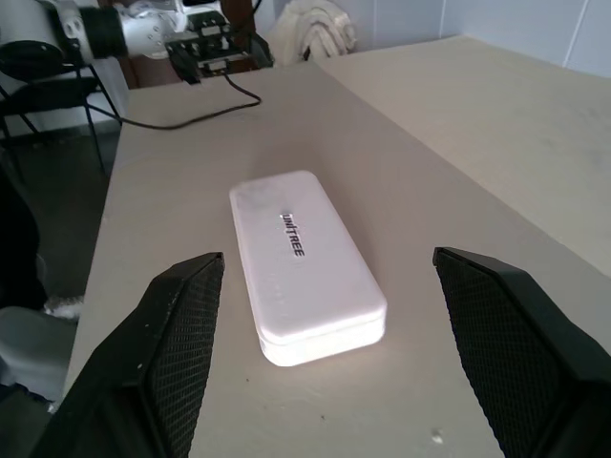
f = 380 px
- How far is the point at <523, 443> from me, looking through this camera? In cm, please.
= 6.5
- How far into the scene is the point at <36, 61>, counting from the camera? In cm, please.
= 39.5
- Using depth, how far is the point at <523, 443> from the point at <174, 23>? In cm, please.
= 46.5
